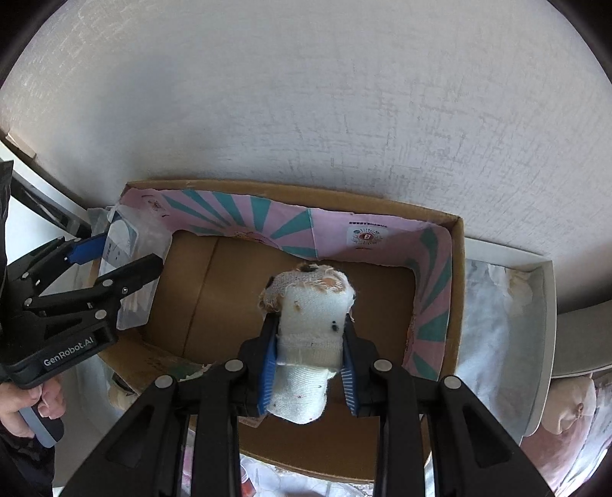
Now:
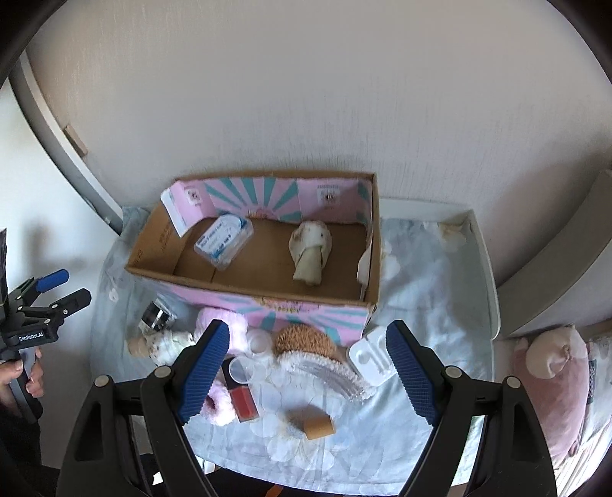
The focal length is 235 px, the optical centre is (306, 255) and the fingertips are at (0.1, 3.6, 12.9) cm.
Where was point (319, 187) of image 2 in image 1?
[353, 224]
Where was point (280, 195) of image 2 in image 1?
[282, 223]
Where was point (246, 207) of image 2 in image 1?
[231, 227]
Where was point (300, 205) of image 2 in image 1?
[315, 241]
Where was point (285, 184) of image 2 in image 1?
[290, 211]
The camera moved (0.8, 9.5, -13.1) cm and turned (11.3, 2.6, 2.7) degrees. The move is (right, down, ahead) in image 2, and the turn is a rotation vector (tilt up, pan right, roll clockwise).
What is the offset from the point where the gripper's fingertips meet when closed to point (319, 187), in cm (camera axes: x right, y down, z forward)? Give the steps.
In image 1: (353, 224)
Lens distortion: small
With the camera's turn undone = (353, 224) rotated by (-11.3, -2.6, -2.7) degrees = (341, 269)
Shift in y = 269 − 187 = 82 px
Pixels from centre = 269 − 255 = 14 px
Depth = (focal length × move down − pixels from centre × move ahead) ÷ shift = (235 × 9.5 − 14 × (-13.1)) ÷ 82 = (2232.5 − (-183.4)) ÷ 82 = 2415.9 ÷ 82 = 29.5 cm
Right of the camera ≈ 1.7 cm
Down from the camera ≈ -8.8 cm
From the fingertips = (right, down, depth) − fingertips = (1.7, -8.8, 29.5) − (0.1, 3.6, 12.9) = (1.6, -12.4, 16.6) cm
Between the fingers? no
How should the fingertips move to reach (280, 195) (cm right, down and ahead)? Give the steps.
In image 1: (282, 223)
Lens distortion: small
With the camera's turn undone = (282, 223) rotated by (-11.3, -2.6, -2.7) degrees = (271, 271)
Shift in y = 271 − 195 = 76 px
Pixels from centre = 271 − 255 = 16 px
Depth = (focal length × move down − pixels from centre × move ahead) ÷ shift = (235 × 9.5 − 16 × (-13.1)) ÷ 76 = (2232.5 − (-209.6)) ÷ 76 = 2442.1 ÷ 76 = 32.1 cm
Right of the camera ≈ -3.6 cm
Down from the camera ≈ -8.5 cm
From the fingertips = (right, down, depth) − fingertips = (-3.6, -8.5, 32.1) − (0.1, 3.6, 12.9) = (-3.7, -12.1, 19.2) cm
Between the fingers? no
